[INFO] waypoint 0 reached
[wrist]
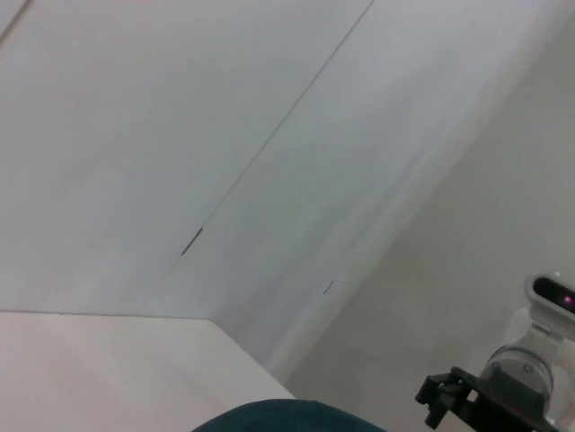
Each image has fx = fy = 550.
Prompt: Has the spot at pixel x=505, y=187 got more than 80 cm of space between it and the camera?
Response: Yes

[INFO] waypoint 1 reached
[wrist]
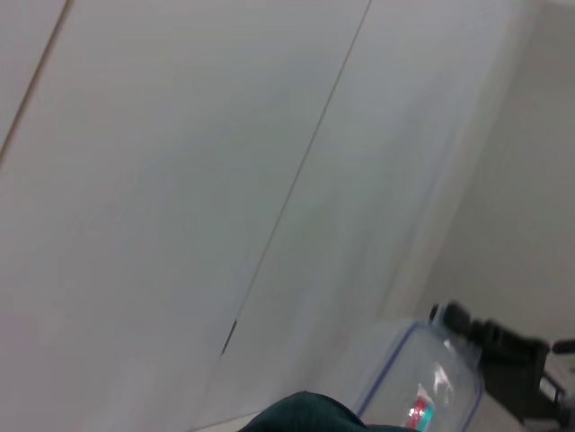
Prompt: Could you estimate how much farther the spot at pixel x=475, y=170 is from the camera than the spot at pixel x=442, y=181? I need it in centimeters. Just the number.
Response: 31.5

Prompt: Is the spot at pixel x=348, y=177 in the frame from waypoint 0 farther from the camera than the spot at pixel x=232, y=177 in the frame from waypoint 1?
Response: Yes

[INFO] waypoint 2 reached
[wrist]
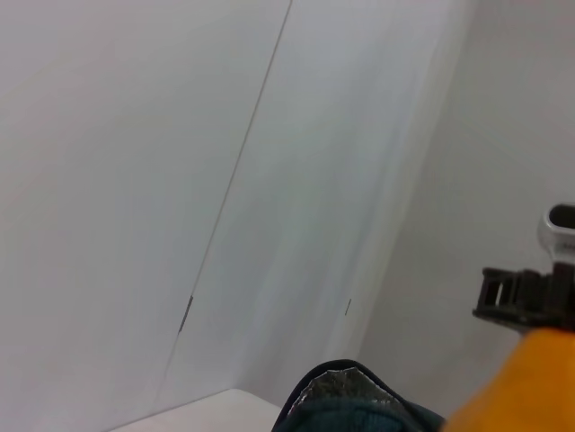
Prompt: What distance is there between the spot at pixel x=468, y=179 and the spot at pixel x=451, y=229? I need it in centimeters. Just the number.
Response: 15.1

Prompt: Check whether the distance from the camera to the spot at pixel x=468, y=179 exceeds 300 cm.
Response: No

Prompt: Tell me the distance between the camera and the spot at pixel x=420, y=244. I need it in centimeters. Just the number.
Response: 158.1

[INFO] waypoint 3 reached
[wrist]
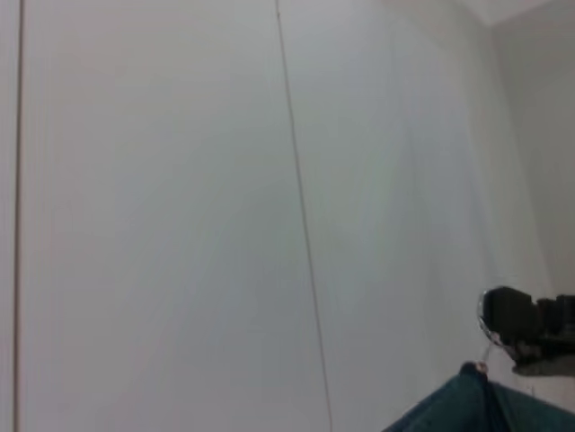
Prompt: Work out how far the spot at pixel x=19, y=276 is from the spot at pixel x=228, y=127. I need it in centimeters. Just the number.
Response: 31.4

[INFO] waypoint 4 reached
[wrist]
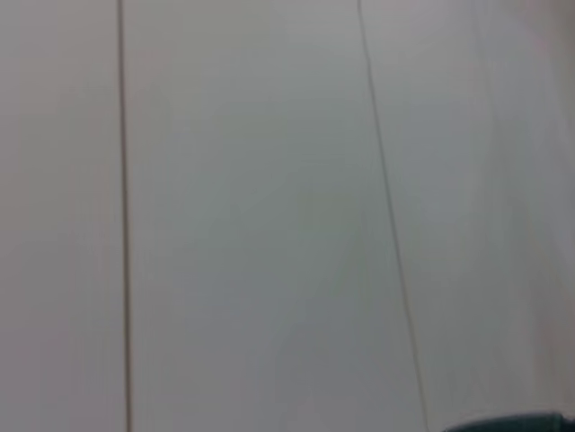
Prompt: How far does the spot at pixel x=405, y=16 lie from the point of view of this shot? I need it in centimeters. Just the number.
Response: 89.0

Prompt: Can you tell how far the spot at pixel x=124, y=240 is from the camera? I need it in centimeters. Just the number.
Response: 45.8

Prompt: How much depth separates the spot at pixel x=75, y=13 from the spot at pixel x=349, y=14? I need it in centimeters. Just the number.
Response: 30.0

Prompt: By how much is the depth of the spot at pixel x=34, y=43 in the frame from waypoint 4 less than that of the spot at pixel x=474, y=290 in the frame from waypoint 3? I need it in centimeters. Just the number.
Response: 64.2

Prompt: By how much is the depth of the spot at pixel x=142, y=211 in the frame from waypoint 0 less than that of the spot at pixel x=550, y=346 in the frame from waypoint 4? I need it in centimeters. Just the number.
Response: 32.3

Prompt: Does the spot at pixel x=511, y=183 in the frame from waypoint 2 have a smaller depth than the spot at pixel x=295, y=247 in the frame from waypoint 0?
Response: No

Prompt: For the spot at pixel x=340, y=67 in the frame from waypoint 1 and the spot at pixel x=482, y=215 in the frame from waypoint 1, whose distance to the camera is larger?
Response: spot at pixel x=482, y=215 in the frame from waypoint 1

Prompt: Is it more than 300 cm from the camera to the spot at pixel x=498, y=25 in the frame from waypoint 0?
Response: No

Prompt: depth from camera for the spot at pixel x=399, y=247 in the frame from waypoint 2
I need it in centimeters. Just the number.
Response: 160.1

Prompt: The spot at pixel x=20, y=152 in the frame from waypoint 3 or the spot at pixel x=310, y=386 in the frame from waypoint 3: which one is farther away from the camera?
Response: spot at pixel x=310, y=386 in the frame from waypoint 3

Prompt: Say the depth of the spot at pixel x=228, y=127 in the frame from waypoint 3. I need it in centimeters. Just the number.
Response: 66.1

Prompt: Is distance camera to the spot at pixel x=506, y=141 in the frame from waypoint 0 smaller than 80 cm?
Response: No

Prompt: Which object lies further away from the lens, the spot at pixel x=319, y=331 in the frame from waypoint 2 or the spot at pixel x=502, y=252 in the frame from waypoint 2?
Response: spot at pixel x=502, y=252 in the frame from waypoint 2

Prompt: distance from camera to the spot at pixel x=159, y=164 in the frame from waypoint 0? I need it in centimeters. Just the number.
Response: 55.3

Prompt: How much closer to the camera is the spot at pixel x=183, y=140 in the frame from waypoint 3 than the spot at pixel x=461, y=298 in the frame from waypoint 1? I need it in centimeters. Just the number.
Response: 97.1

